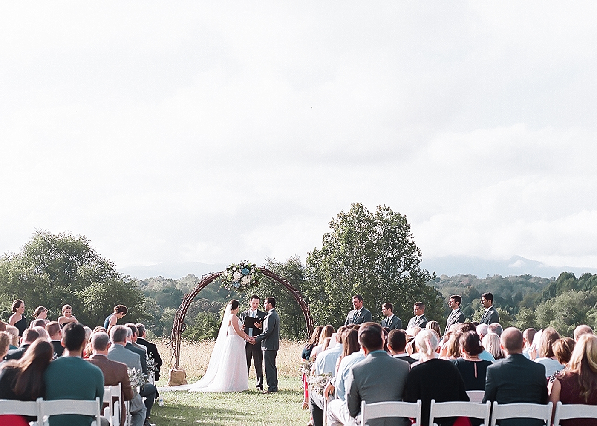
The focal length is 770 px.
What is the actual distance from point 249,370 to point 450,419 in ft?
39.6

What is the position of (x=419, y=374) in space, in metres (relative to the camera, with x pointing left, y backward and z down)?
(-1.11, -7.09, 1.49)

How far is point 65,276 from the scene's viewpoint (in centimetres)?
6559

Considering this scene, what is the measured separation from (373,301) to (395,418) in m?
38.3

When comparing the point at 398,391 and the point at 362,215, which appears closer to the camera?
the point at 398,391

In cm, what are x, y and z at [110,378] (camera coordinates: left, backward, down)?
(210, -842, 185)

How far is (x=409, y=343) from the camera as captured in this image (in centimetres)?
1183

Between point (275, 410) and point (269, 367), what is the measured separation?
324cm

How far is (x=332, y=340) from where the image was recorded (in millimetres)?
11150

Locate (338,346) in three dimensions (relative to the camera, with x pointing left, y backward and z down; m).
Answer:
(-0.54, -10.35, 1.81)

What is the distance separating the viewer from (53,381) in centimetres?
665

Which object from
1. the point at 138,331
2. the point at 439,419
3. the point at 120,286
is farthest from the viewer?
the point at 120,286

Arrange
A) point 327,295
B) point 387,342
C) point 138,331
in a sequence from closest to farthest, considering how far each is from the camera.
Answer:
point 387,342, point 138,331, point 327,295

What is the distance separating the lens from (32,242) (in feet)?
216

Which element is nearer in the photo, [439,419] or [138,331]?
[439,419]

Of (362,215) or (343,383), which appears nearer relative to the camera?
(343,383)

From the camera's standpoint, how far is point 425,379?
278 inches

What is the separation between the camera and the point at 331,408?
27.4 ft

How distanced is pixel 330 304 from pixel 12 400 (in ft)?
129

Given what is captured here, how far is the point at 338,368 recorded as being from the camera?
8.82m

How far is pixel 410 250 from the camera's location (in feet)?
153

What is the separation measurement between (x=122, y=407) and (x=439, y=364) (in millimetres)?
3870

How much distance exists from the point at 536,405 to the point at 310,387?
183 inches
